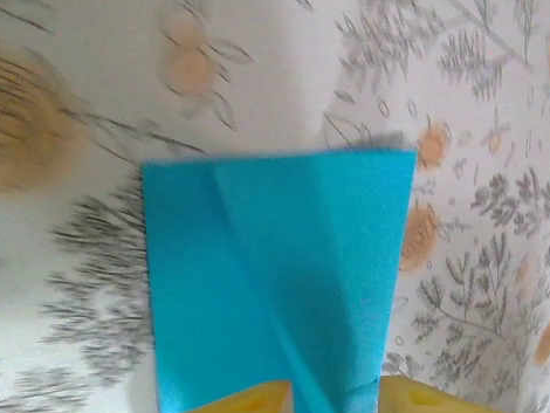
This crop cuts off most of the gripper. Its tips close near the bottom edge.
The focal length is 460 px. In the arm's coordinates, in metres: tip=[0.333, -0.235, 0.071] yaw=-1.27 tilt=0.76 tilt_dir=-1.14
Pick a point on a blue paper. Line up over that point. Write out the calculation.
Blue paper: pixel (273, 253)
Spot straight below the gripper: (206, 306)
Offset right in the picture ≈ 0.024 m
Offset up in the picture ≈ 0.010 m
Picture right, in the arm's axes = (cos(yaw), sin(yaw)) = (cos(-1.27), sin(-1.27)) = (0.296, -0.955)
Picture up, in the arm's axes = (-sin(yaw), cos(yaw)) = (0.955, 0.296)
Move = offset right × picture right + offset up × picture up = 0.024 × (0.296, -0.955) + 0.010 × (0.955, 0.296) = (0.017, -0.020) m
Target = tip + move = (0.333, -0.235) + (0.017, -0.020) = (0.350, -0.255) m
Distance to move = √(0.017² + (-0.020)²) = 0.026 m
Already lined up (within 0.02 m)? 0.026 ≥ 0.02, so no
